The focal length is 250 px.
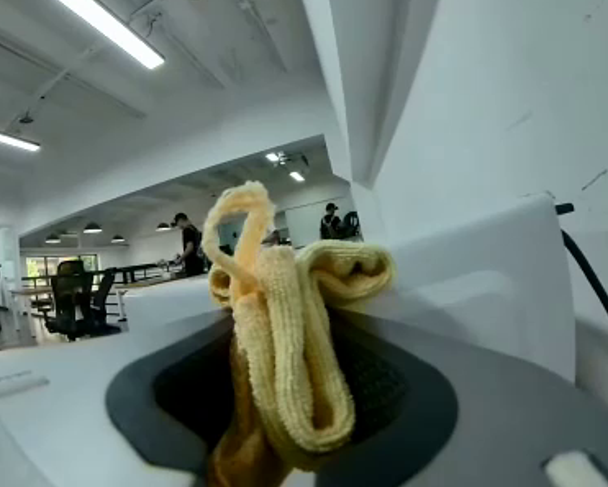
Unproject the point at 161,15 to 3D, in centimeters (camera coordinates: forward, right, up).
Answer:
(142.6, -129.3, 199.8)

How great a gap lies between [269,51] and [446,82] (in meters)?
2.915

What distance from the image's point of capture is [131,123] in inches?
124.51

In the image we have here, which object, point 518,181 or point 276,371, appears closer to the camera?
point 276,371

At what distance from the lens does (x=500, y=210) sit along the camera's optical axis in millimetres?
117

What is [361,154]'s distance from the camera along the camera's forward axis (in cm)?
158.1

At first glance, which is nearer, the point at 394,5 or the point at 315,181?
the point at 394,5

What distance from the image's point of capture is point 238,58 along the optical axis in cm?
240.0

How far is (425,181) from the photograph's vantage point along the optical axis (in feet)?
2.353

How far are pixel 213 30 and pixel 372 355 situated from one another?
9.710 feet

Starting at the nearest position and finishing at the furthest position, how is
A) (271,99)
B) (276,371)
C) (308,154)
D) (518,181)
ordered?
(276,371)
(518,181)
(271,99)
(308,154)

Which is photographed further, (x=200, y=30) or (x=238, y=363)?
(x=200, y=30)

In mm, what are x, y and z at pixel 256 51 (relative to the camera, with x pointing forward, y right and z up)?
(2360, -553, 2265)

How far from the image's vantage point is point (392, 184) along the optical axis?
4.104 ft

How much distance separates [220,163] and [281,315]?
314.9 centimetres

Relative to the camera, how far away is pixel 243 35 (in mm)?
2033

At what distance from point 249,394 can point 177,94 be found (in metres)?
4.045

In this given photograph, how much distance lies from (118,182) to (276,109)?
9.171 feet

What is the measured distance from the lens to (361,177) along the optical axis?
88.92 inches

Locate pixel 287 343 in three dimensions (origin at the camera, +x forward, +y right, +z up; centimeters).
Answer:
(7.4, -0.5, -3.0)

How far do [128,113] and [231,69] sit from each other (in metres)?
1.985

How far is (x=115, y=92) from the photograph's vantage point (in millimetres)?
2428

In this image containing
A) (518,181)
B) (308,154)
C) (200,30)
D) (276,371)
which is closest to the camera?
(276,371)
